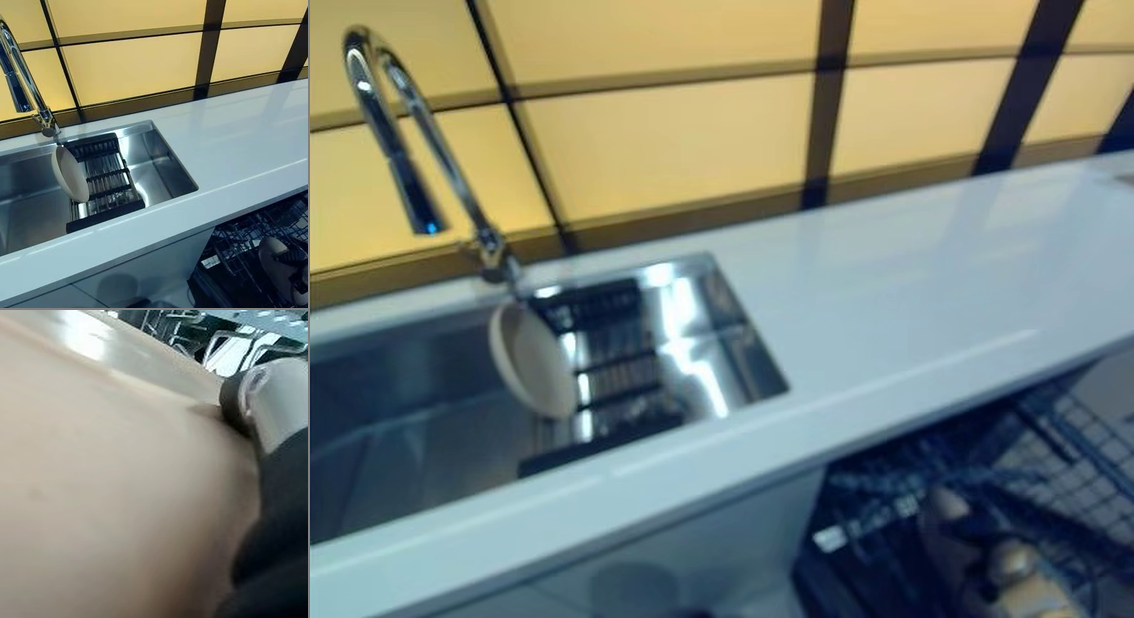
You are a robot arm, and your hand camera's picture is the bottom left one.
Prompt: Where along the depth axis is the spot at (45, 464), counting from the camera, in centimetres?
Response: 7.6 centimetres, roughly.

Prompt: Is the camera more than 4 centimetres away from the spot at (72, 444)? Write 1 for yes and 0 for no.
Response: 1

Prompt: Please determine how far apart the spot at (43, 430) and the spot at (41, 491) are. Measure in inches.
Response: Around 0.5 inches, point to point.

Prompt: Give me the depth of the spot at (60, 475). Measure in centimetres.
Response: Its depth is about 7.6 centimetres.

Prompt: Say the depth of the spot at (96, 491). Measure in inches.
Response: Approximately 3.1 inches.

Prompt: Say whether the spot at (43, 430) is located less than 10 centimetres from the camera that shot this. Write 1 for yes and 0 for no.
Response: 1

